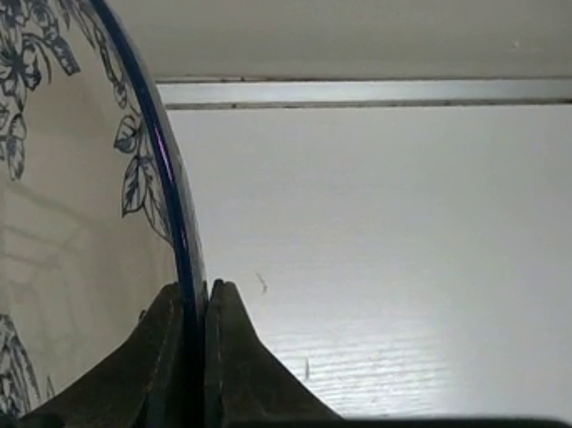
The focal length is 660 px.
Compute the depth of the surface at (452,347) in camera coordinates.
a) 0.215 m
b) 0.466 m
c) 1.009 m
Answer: b
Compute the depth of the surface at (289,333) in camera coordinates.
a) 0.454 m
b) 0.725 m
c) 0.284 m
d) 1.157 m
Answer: a
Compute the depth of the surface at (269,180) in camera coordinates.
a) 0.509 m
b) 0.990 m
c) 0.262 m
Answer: a
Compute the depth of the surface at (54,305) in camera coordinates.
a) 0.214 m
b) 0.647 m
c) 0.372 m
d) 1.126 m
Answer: a
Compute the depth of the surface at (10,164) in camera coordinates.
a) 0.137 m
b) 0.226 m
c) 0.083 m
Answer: b
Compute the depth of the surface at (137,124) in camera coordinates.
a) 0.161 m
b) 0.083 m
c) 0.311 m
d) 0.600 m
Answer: a
